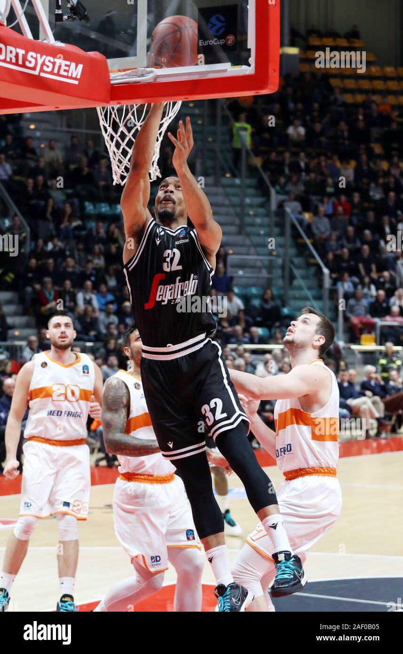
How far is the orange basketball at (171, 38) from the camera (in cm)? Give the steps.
Endpoints: (174, 15), (174, 67)
Actual span ≈ 27.6 cm
Span in pixels = 67 - 15 = 52 px
Focal length ≈ 930 px
Depth = focal length × actual span / span in pixels = 930 × 27.6 / 52 = 493.6 cm
